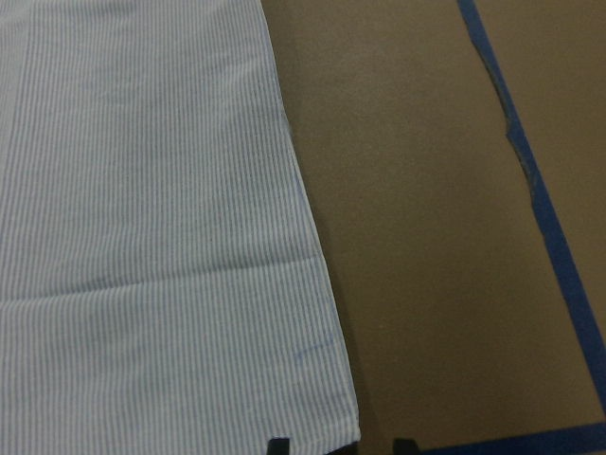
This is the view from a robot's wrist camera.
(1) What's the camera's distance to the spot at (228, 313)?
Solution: 20.2 centimetres from the camera.
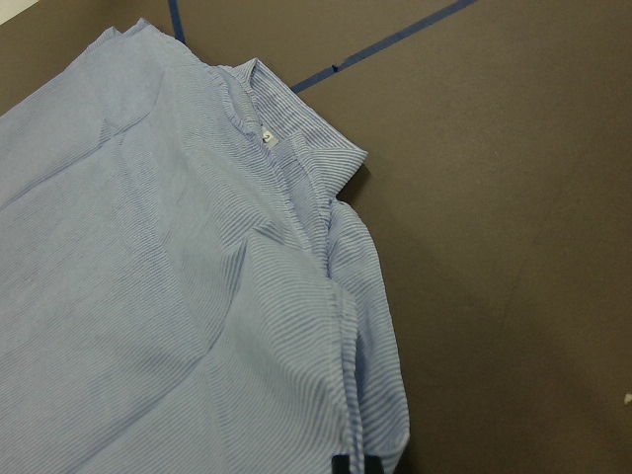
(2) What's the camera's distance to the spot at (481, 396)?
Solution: 23.8 centimetres from the camera.
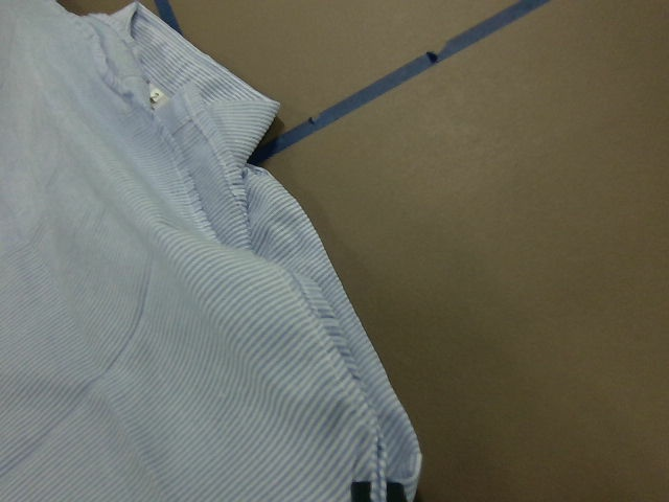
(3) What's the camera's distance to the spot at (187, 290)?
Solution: 21.4 centimetres from the camera.
